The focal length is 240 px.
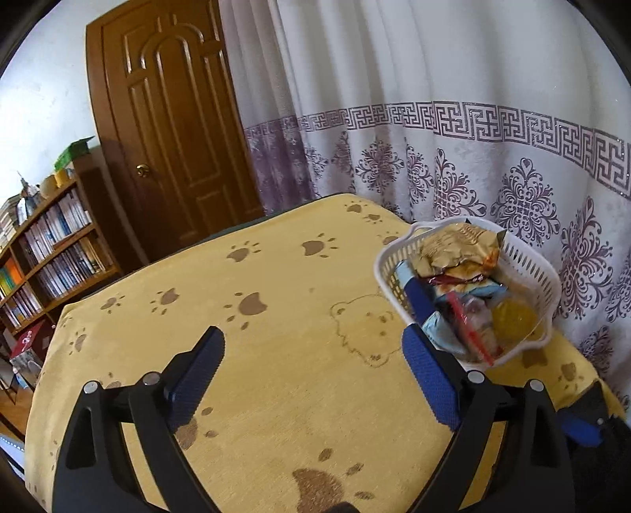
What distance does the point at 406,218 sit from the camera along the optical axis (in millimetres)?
580

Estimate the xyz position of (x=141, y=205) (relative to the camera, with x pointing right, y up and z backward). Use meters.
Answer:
(-0.947, 0.303, -1.066)

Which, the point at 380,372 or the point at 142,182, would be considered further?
the point at 142,182

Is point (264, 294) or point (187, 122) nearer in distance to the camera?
point (264, 294)

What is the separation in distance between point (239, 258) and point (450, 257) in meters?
0.338

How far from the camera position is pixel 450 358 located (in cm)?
7.8

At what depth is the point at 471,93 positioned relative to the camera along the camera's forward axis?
0.630 ft

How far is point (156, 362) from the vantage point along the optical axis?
24.9 centimetres

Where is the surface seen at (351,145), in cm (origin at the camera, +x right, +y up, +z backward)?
(8.4, 25.6, -49.2)

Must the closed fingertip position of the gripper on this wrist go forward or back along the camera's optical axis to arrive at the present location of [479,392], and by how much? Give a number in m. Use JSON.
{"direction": "back", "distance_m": 0.073}

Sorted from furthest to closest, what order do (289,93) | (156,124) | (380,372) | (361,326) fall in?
(156,124) → (289,93) → (361,326) → (380,372)

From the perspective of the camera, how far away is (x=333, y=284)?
12.47 inches

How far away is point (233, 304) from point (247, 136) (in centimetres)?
85.9

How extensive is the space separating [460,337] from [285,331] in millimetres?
188

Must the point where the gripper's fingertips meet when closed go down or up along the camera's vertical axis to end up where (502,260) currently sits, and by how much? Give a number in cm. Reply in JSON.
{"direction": "up", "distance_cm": 3.5}

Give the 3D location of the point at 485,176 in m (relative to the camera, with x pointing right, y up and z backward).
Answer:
(0.224, 0.110, -0.244)

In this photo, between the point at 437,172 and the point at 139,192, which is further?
the point at 139,192

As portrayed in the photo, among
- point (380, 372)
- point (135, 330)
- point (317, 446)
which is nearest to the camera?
point (317, 446)

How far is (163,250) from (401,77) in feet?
4.614

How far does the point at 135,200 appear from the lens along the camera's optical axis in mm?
1037

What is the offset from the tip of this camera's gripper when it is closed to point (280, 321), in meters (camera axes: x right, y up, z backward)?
(-0.040, -0.038, -0.152)

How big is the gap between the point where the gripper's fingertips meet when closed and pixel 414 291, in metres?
0.100

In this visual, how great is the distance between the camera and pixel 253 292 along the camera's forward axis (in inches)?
13.11

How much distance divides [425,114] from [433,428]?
1.416ft

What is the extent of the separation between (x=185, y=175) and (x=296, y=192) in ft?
2.109

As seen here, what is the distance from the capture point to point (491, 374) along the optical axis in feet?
0.544

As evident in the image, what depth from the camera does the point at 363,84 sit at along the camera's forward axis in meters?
0.395
